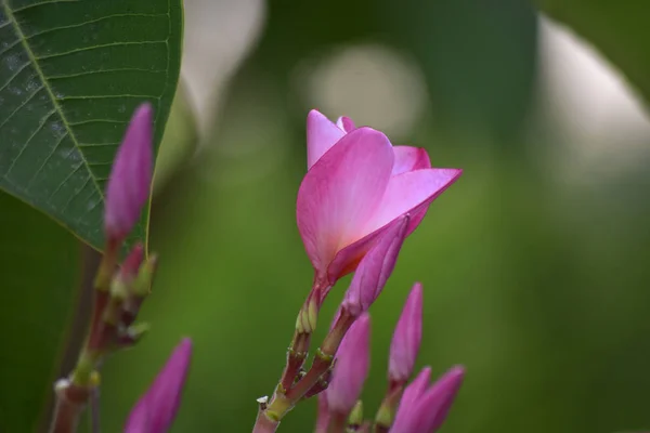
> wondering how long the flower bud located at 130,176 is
roughly 3.8 cm
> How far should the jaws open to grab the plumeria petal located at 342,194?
roughly 2.5 cm
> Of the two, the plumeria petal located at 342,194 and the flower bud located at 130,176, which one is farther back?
the plumeria petal
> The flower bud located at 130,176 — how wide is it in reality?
roughly 1.1 cm
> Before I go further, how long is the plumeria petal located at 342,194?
roughly 4.5 cm
